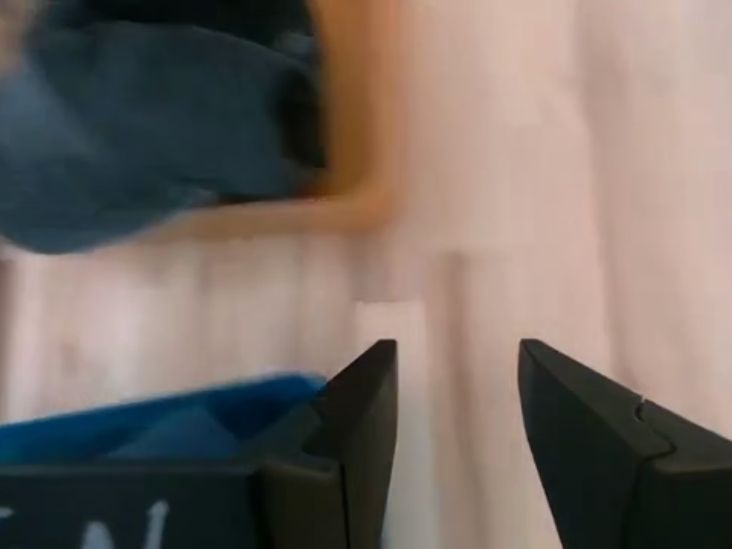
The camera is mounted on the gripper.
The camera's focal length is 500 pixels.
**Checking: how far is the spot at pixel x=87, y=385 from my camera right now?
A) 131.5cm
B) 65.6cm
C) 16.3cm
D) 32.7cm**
D

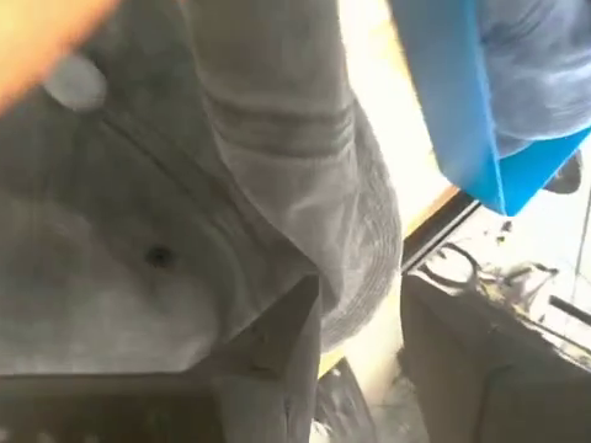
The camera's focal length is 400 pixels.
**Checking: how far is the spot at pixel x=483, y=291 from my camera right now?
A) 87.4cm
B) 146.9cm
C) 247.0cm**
C

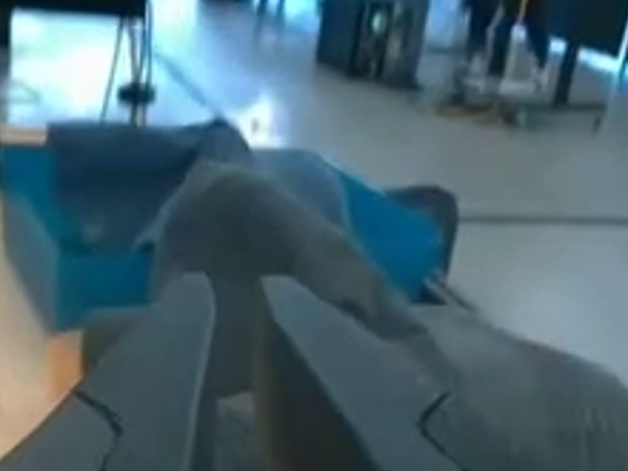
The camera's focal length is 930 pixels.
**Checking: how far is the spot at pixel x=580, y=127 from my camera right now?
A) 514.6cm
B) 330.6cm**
A

